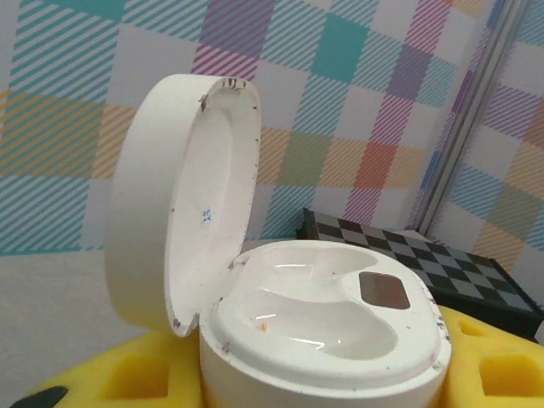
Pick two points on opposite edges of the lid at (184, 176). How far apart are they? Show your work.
Actual size ≈ 3.8 cm
Edge pixels: (157, 330), (203, 77)
Size in pixels = sqrt((203 - 157)^2 + (330 - 77)^2) = 257 px
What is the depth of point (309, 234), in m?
0.645
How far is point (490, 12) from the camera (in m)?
0.867
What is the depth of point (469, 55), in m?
0.880
